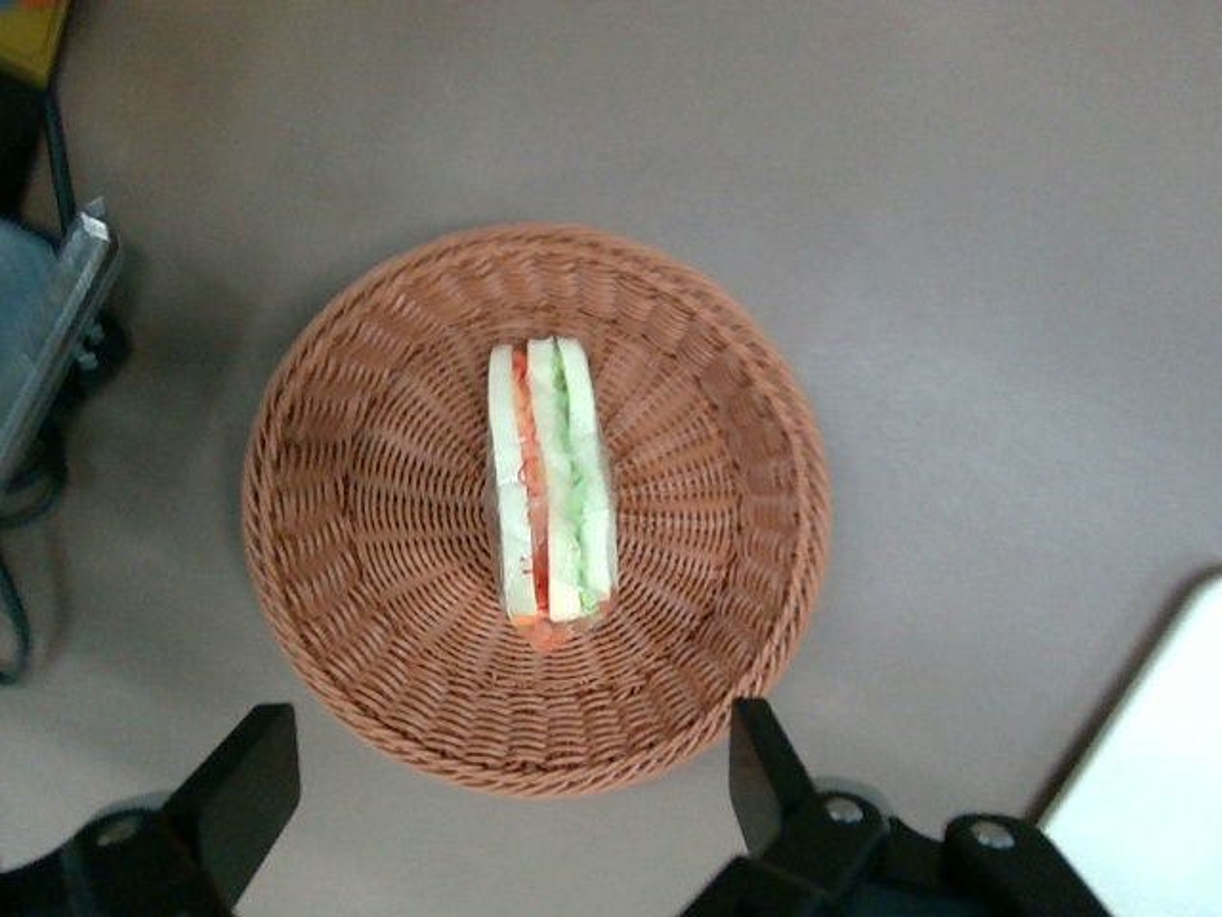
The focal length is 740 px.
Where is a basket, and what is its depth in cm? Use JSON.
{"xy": [365, 518], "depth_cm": 41.1}
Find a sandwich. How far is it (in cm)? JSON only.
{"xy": [548, 488], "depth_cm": 32.6}
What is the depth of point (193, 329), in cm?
40.5
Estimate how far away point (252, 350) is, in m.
0.407
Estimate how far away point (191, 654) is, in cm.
43.5
